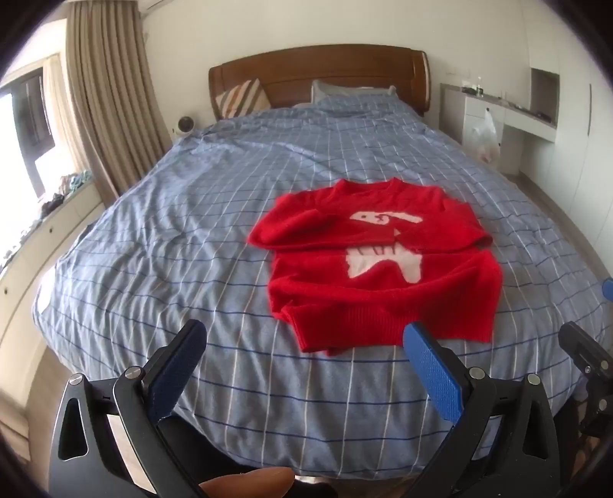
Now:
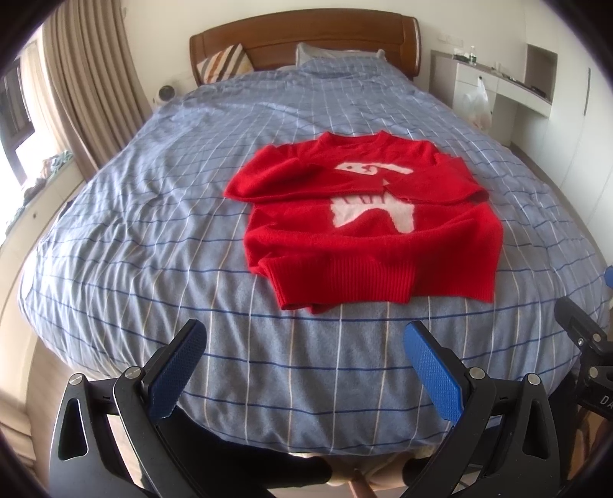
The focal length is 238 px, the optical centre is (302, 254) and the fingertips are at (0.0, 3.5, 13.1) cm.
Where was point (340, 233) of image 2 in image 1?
[355, 285]
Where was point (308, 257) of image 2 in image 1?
[326, 306]
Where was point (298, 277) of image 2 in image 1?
[317, 325]
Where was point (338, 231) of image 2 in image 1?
[352, 282]
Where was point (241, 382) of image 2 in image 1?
[261, 412]
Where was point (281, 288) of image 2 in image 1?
[302, 333]
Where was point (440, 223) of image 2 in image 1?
[444, 273]
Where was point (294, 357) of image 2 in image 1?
[310, 392]
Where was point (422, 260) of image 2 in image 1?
[427, 308]
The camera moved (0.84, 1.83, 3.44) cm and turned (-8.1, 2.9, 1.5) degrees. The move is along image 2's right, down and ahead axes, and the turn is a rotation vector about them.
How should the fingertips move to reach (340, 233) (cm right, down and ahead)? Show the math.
Match in image 1: (355, 285)
Lens distortion: too large to triangulate
Depth: about 28.1 cm
Right of the camera = (x - centre x) * depth / focal length = (340 - 302) * 28.1 / 238 = 4.5 cm
Down from the camera = (y - centre y) * depth / focal length = (233 - 254) * 28.1 / 238 = -2.5 cm
From the fingertips = (right, down, depth) - fingertips = (4.5, -2.5, 28.1) - (0.0, 3.5, 13.1) = (4.5, -6.0, 15.0) cm
Between the fingers? no
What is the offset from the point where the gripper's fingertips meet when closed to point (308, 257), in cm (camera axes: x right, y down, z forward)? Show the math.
Match in image 1: (326, 306)
Lens distortion: too large to triangulate
Depth: about 24.6 cm
Right of the camera = (x - centre x) * depth / focal length = (308 - 302) * 24.6 / 238 = 0.6 cm
Down from the camera = (y - centre y) * depth / focal length = (257 - 254) * 24.6 / 238 = 0.3 cm
From the fingertips = (right, down, depth) - fingertips = (0.6, 0.3, 24.6) - (0.0, 3.5, 13.1) = (0.6, -3.2, 11.5) cm
Between the fingers? no
